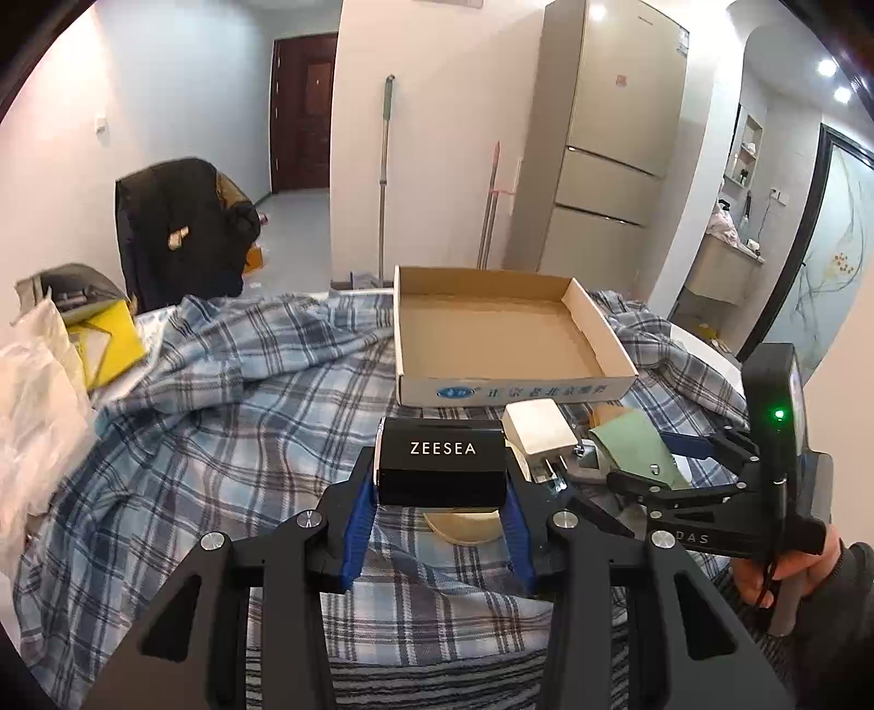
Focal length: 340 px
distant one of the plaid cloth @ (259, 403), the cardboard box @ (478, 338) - the cardboard box
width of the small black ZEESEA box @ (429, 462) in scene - 4.0 cm
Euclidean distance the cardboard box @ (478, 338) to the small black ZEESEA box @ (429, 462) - 28.3 cm
